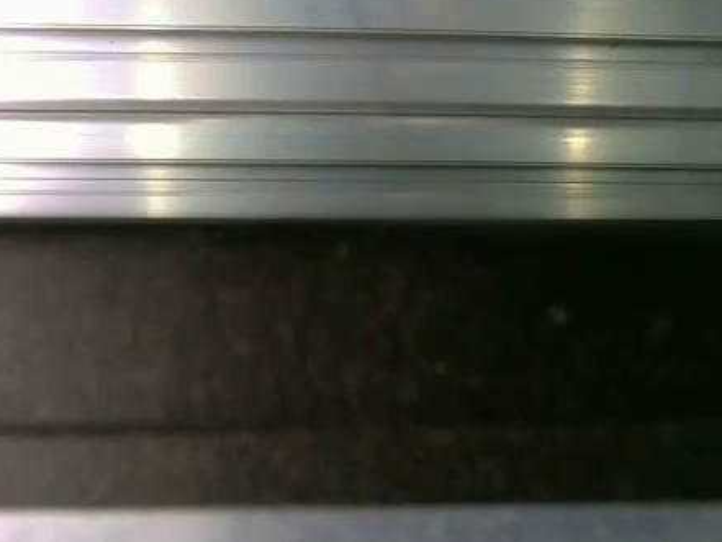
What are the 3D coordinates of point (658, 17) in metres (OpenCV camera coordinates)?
(0.106, -0.090, 0.225)

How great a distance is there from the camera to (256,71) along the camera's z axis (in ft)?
0.754

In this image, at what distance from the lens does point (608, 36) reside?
0.754 feet

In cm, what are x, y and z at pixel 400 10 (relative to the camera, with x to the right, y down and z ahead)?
(1.4, -9.0, 22.1)

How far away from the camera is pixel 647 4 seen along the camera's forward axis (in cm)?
22.3

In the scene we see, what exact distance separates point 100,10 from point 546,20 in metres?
0.154

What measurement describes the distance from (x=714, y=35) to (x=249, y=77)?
6.68 inches

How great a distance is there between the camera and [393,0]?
219mm

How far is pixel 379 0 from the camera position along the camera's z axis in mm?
218

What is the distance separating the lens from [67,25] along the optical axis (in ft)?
0.704

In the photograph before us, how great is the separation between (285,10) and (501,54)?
79mm

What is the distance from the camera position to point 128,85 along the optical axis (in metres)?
0.230

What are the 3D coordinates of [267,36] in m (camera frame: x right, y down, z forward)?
(-0.033, -0.082, 0.223)

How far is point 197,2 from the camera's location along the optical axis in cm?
21.4

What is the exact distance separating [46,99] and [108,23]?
3.9 cm

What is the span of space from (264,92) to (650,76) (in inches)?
5.69

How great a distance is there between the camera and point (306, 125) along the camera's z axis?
24.3 centimetres
